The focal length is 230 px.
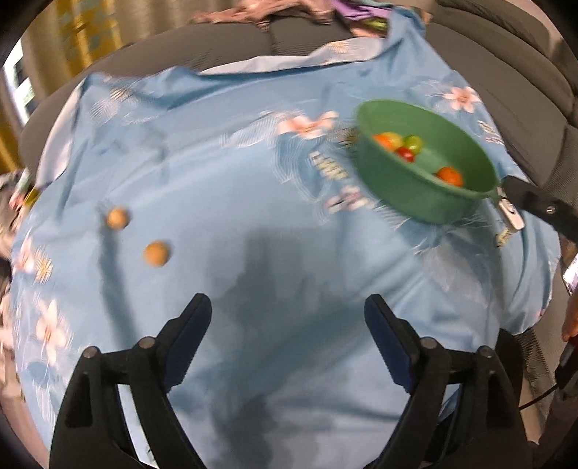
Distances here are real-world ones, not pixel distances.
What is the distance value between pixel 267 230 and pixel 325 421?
18.8 cm

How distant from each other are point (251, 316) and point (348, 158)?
242 mm

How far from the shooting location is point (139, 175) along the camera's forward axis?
0.24 metres

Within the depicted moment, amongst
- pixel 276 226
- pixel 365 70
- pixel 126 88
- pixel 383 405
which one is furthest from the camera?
pixel 365 70

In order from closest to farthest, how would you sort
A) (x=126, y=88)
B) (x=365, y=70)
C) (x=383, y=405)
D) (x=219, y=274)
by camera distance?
(x=383, y=405), (x=219, y=274), (x=126, y=88), (x=365, y=70)

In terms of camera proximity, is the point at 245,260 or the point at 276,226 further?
the point at 276,226

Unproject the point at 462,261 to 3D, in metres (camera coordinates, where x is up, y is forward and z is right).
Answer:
(-0.031, 0.204, 0.203)

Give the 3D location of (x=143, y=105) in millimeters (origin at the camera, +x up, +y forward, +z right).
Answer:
(299, 373, -336)

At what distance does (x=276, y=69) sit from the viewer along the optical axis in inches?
17.91

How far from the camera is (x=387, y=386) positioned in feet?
0.47

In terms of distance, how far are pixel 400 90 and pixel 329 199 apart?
1.805 feet

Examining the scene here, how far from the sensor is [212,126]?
13.40 inches

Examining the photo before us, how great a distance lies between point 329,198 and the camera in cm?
24.1

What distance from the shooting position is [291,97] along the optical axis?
1.298 feet

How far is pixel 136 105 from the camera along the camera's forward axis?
14.41 inches

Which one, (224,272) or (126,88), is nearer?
(224,272)

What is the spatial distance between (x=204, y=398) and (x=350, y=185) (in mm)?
243

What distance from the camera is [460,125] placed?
16.53 inches

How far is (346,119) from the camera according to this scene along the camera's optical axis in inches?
14.16

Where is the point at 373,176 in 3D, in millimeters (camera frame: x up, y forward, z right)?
(66, 237, 95)

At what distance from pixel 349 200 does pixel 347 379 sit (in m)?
0.17

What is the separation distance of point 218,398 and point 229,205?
20.0cm

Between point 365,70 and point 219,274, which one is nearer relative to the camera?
point 219,274
